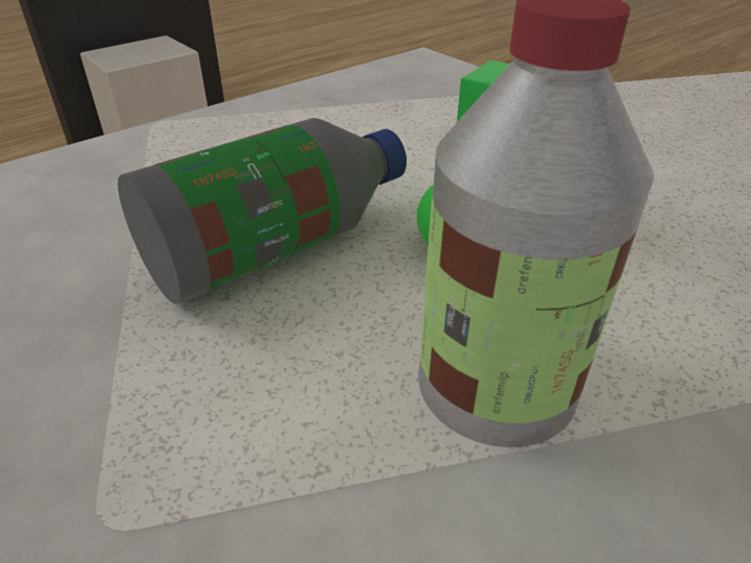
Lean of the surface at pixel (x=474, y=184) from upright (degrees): 35
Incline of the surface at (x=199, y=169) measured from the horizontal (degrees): 13
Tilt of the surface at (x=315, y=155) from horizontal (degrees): 36
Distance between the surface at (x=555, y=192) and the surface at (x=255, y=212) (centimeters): 15
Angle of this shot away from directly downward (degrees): 51
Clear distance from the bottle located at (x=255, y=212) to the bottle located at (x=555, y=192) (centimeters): 8
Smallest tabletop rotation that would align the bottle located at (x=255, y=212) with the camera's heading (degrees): 51
